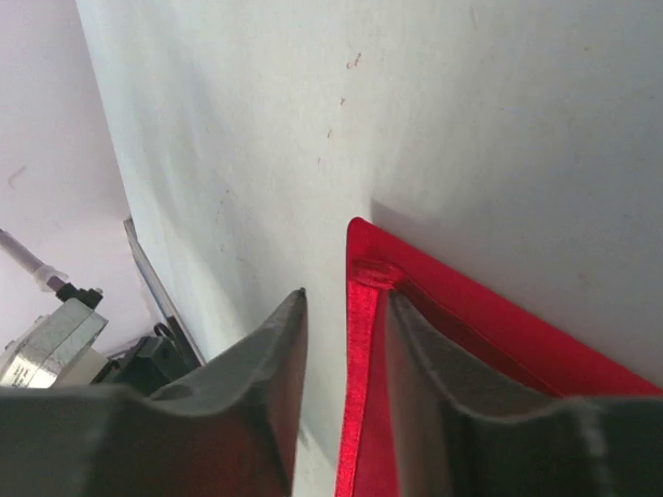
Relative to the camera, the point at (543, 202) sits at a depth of 0.100 m.
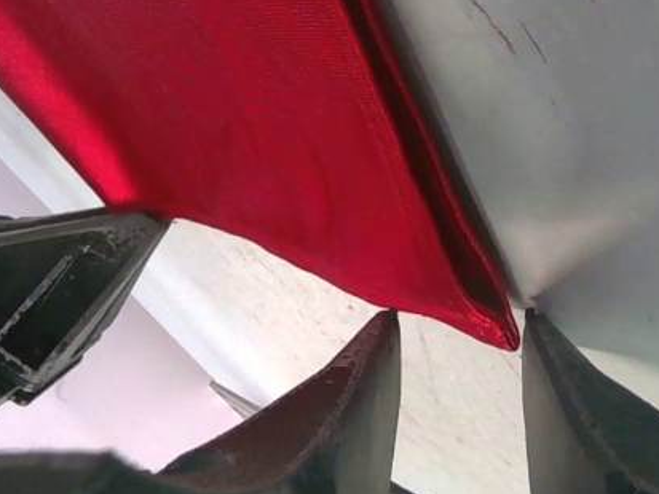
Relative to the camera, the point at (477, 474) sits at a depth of 0.275 m.
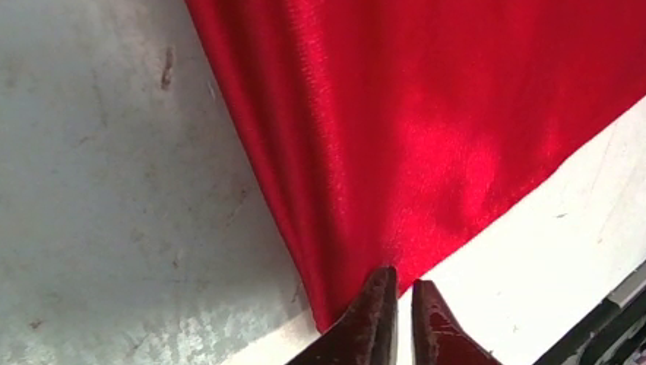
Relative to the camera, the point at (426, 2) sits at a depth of 0.114 m.
